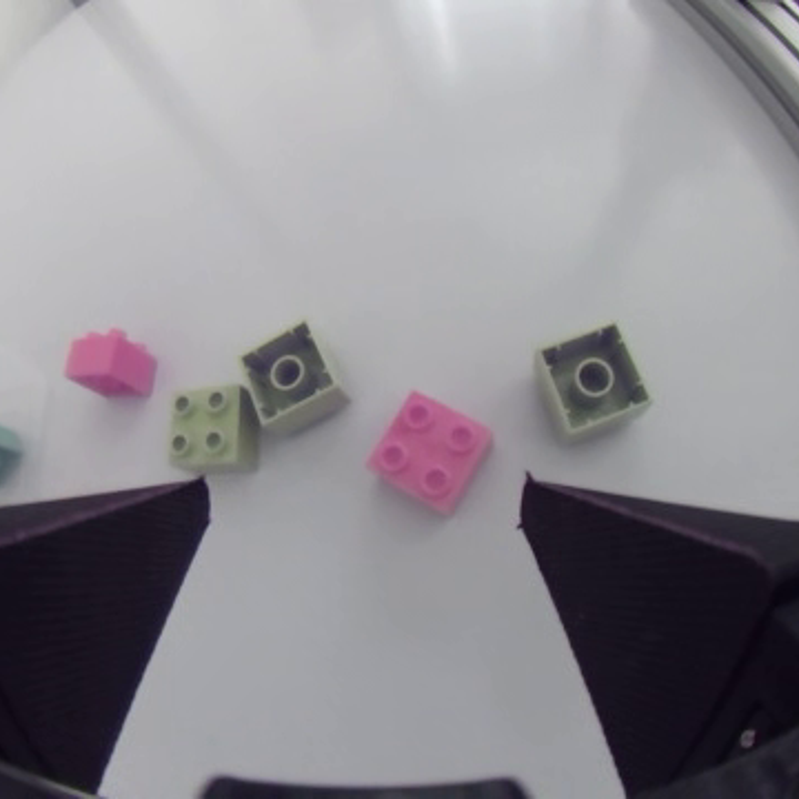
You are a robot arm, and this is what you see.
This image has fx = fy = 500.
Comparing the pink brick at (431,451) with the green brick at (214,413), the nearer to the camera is the pink brick.
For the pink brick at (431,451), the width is 32 mm.
